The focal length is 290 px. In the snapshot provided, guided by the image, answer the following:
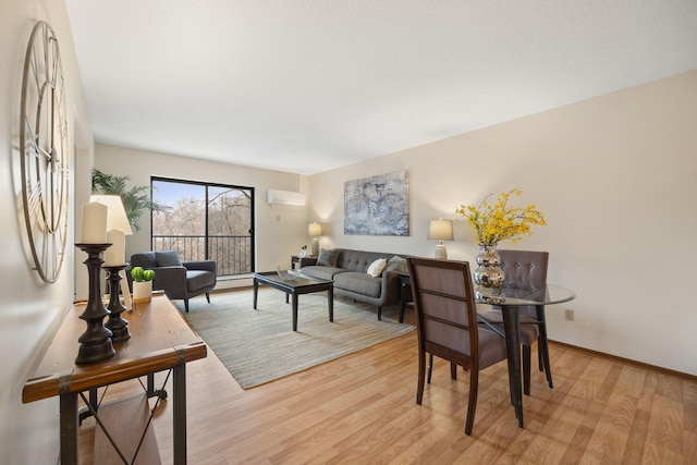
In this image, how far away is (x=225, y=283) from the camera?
5.22 meters

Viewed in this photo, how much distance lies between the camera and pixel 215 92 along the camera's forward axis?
264 centimetres

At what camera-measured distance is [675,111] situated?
2295 millimetres

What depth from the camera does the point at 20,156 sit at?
0.82 m

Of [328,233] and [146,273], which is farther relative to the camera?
[328,233]

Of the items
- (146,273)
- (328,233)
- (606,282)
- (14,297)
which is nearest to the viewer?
(14,297)

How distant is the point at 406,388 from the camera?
2068 millimetres

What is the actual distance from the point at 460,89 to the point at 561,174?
53.1 inches

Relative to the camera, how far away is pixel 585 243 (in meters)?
2.72

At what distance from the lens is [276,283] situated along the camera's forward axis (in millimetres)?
3531

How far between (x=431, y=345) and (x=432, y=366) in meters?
0.63

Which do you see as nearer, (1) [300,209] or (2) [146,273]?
(2) [146,273]

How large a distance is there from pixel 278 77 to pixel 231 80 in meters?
0.40

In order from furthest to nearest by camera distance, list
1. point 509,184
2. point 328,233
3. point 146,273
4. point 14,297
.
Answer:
1. point 328,233
2. point 509,184
3. point 146,273
4. point 14,297

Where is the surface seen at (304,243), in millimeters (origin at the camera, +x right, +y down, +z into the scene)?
(-968, 239, 6336)

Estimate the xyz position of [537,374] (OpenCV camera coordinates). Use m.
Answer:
(1.51, 1.13, 2.31)

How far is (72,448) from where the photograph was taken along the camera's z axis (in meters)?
0.85

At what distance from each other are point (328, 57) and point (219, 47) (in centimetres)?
75

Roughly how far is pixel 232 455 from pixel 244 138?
3.55 meters

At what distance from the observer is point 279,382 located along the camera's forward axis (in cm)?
213

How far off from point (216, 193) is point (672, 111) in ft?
19.3

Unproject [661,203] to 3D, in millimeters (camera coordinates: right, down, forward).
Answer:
(2546, -239, 2348)

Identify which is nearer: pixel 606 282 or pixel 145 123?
pixel 606 282
